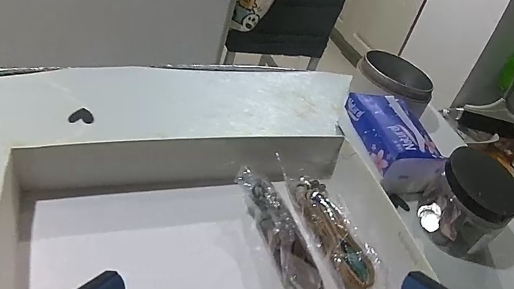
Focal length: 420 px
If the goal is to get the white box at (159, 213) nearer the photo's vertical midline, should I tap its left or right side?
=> left
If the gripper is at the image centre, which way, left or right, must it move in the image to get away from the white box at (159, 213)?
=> right
